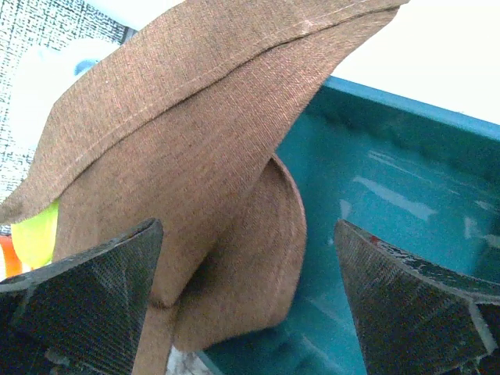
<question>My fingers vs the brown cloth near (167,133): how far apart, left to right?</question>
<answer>left 3.8 cm</answer>
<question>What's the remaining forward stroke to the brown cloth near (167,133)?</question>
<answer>4.6 cm</answer>
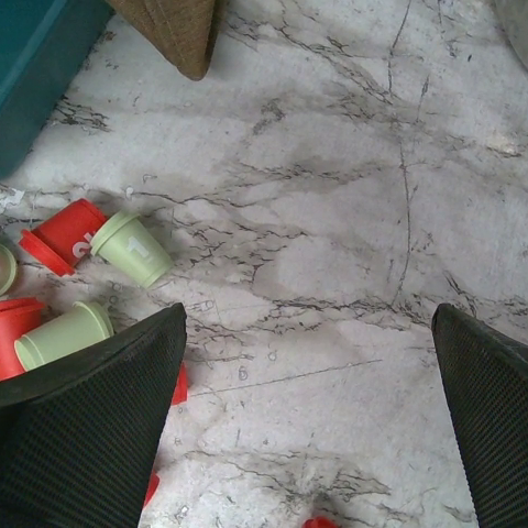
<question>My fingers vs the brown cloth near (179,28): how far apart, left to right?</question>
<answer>left 7.7 cm</answer>
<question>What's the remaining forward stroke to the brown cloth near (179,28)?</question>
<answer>19.6 cm</answer>
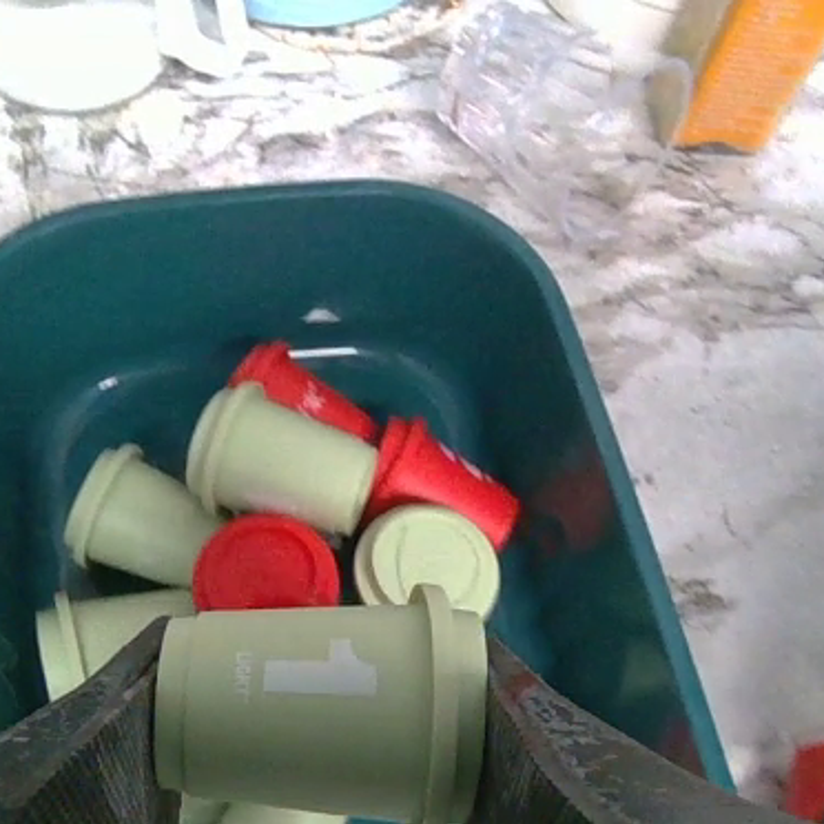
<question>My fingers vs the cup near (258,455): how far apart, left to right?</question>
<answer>left 1.3 cm</answer>
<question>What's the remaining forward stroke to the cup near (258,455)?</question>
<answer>7.3 cm</answer>
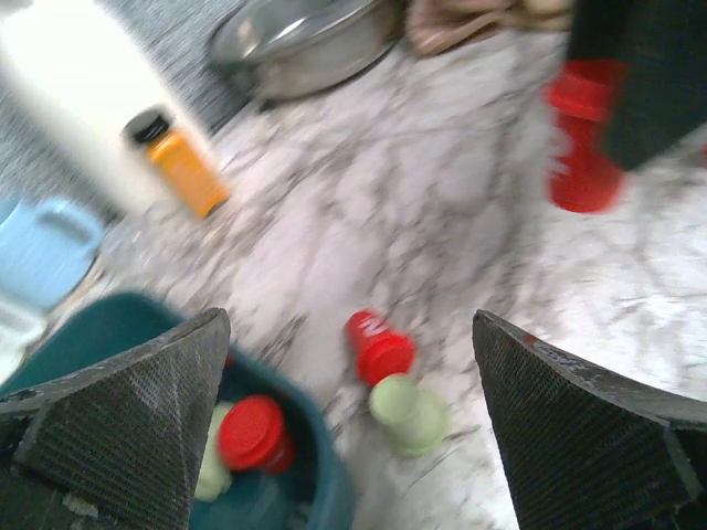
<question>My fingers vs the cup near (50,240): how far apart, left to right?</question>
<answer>left 28.5 cm</answer>
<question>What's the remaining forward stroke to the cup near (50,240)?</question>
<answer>20.1 cm</answer>
